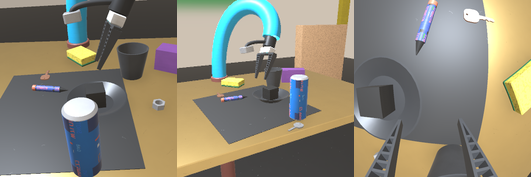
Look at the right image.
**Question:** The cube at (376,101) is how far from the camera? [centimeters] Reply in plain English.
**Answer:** The camera is separated from the cube at (376,101) by 13.9 centimetres.

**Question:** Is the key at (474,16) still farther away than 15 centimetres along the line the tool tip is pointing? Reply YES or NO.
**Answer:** NO

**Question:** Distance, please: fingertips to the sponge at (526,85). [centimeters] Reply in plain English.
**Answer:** Measured from the fingertips, the sponge at (526,85) is 16.0 centimetres away.

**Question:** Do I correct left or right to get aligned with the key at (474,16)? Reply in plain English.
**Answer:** In this image, the key at (474,16) sits on the gripper's right.

